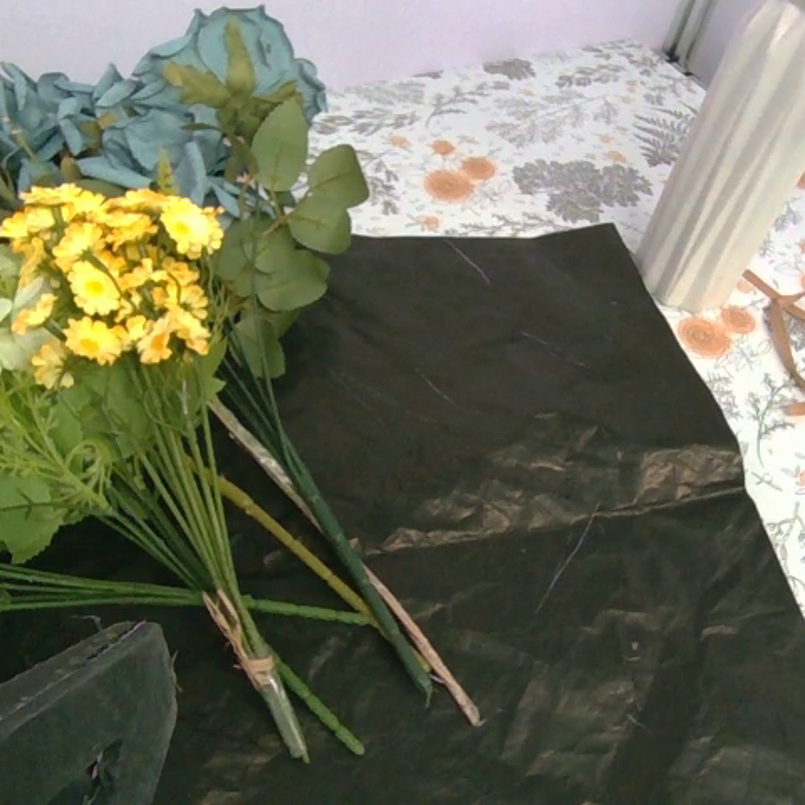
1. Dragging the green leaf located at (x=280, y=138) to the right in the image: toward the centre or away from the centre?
toward the centre
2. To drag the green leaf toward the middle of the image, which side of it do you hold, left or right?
right
